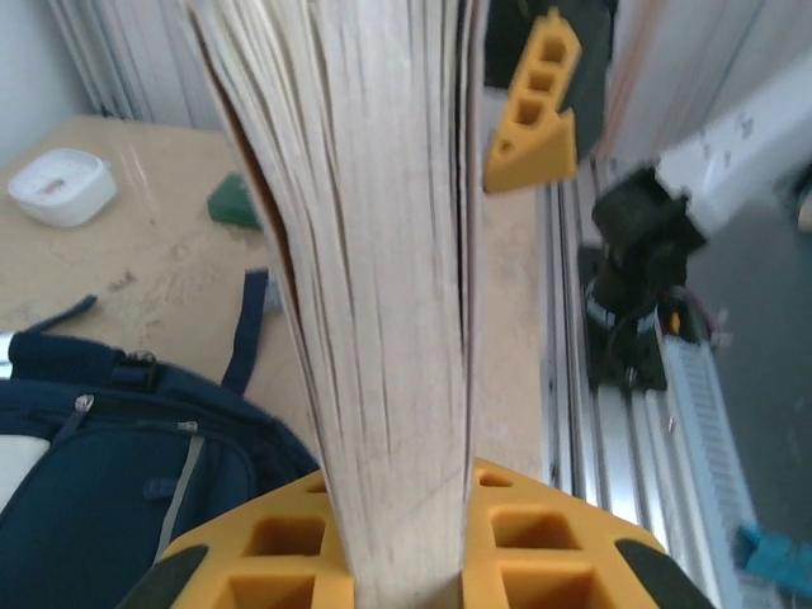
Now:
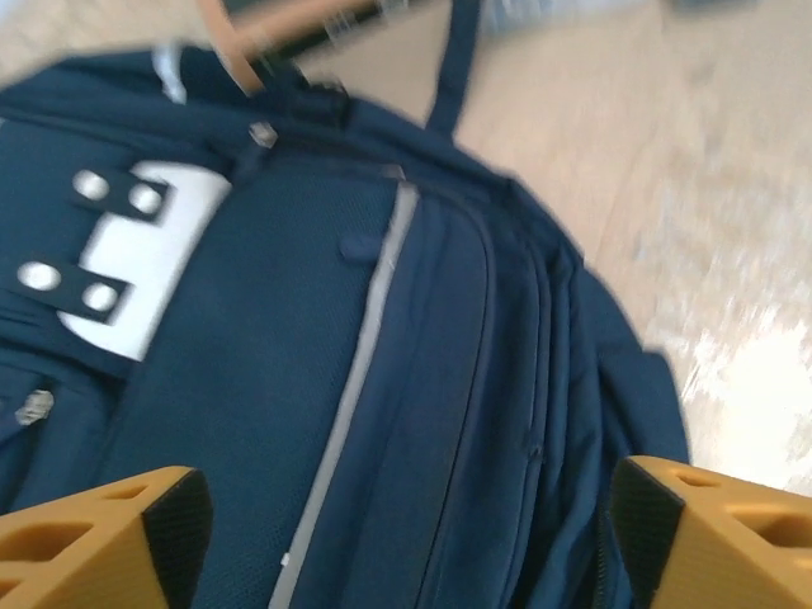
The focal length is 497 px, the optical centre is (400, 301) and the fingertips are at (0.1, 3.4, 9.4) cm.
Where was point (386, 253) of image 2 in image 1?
[176, 491]
